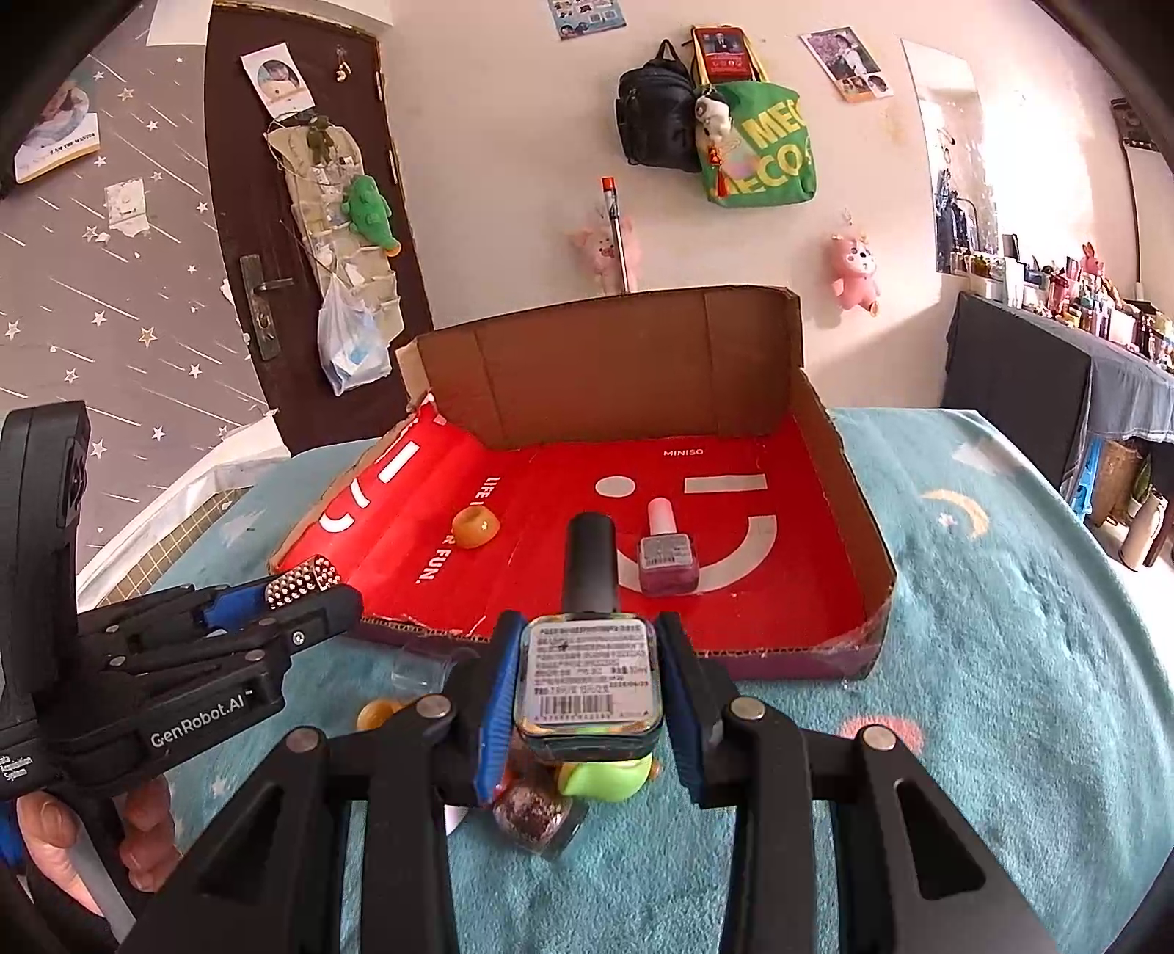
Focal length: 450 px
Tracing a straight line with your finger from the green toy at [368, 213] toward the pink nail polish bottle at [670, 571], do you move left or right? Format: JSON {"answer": "right"}
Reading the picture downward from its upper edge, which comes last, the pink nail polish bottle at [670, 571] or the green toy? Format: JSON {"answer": "the pink nail polish bottle"}
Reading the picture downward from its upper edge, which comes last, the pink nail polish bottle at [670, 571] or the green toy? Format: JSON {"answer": "the pink nail polish bottle"}
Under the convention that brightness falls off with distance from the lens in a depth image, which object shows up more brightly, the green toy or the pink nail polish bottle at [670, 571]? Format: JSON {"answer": "the pink nail polish bottle"}
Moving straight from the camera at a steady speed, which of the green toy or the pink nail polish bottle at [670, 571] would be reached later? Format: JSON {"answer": "the green toy"}
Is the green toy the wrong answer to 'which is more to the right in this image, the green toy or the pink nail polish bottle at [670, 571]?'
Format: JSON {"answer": "yes"}
